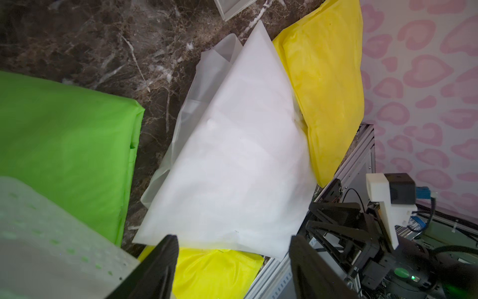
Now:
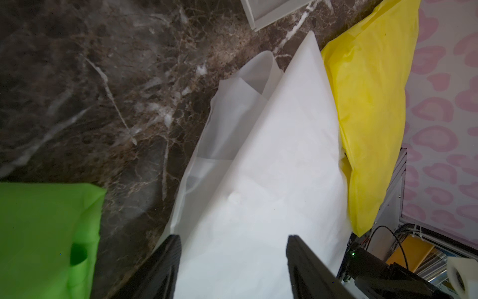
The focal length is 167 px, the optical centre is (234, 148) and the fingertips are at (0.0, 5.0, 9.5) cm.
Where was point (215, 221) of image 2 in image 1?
[199, 136]
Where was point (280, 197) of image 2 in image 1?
[246, 132]
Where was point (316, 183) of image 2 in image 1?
[273, 128]
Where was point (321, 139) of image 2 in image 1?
[275, 97]
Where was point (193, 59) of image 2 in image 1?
[184, 38]
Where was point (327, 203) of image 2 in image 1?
[284, 147]
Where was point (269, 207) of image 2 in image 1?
[236, 137]
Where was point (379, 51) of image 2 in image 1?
[324, 36]
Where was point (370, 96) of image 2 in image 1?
[318, 70]
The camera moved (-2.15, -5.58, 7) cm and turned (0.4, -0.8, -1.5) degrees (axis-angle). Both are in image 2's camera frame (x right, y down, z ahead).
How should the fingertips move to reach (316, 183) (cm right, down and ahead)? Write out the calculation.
Same point in image 1: (273, 128)
Lens distortion: small, but non-square pixels can throw off triangulation
Depth by eye ≈ 17.3 cm
Right of the camera ≈ 8.5 cm
Down from the camera ≈ 3.3 cm
Offset = (right, down, depth) − fingertips = (8.5, 3.3, 17.3) − (0.0, 5.0, 9.5) = (8.5, -1.7, 7.8) cm
Between the fingers? no
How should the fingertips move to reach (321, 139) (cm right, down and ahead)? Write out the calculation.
Same point in image 1: (275, 97)
Lens distortion: small
Corrected for the turn = (275, 97) rotated by (-0.4, 0.8, 1.5) degrees = (279, 99)
Parallax in x = 279 − 321 = -42 px
Pixels from centre = 279 − 234 = 45 px
Depth = (focal length × move right − pixels from centre × move ahead) ÷ parallax = (167 × (-2.15) − 45 × 7) ÷ (-42) = (-359.05 − 315) ÷ (-42) = -674.05 ÷ (-42) = 16.0 cm
Right of the camera = (x − centre x) × depth ÷ focal length = (321 − 234) × 16.0 ÷ 167 = 8.3 cm
Down from the camera = (y − centre y) × depth ÷ focal length = (139 − 148) × 16.0 ÷ 167 = -0.9 cm
Offset = (right, down, depth) − fingertips = (8.3, -0.9, 16.0) − (0.0, 5.0, 9.5) = (8.3, -5.9, 6.5) cm
Between the fingers? no
